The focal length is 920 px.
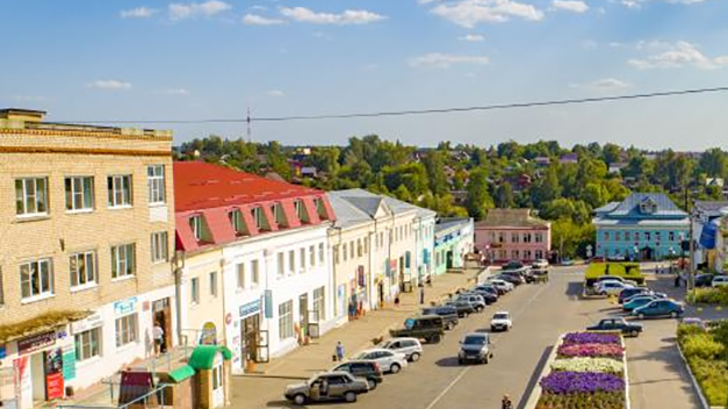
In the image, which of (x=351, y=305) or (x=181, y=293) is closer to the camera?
(x=181, y=293)

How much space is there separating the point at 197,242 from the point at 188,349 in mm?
5398

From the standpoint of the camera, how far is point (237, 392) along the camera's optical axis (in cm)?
3926

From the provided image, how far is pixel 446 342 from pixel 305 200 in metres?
11.2

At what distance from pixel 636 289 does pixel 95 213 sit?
45.8 m

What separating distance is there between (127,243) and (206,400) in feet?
21.5

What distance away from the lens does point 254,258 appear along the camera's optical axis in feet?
144

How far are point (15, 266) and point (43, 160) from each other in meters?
3.58

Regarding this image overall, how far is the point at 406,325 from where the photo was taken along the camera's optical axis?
52.6 m

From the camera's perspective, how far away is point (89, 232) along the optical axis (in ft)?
107

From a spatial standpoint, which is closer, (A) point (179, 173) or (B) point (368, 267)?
(A) point (179, 173)

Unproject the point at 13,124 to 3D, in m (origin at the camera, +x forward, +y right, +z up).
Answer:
(29.36, -10.48, 2.34)

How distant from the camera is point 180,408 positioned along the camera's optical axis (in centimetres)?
3266

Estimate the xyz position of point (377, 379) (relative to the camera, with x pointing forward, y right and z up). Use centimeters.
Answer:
(3952, 61, -759)

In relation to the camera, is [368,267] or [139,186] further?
[368,267]

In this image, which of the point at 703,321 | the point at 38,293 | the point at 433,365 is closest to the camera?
the point at 38,293

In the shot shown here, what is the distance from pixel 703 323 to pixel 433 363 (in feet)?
59.3

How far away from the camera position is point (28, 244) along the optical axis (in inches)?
1171

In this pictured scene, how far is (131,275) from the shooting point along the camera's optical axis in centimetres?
3482

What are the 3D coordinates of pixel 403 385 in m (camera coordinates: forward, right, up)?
(39.99, 1.74, -7.96)

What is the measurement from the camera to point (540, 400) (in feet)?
107

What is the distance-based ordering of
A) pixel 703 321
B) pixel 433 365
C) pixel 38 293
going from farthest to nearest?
pixel 703 321 > pixel 433 365 > pixel 38 293

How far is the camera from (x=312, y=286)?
170 feet
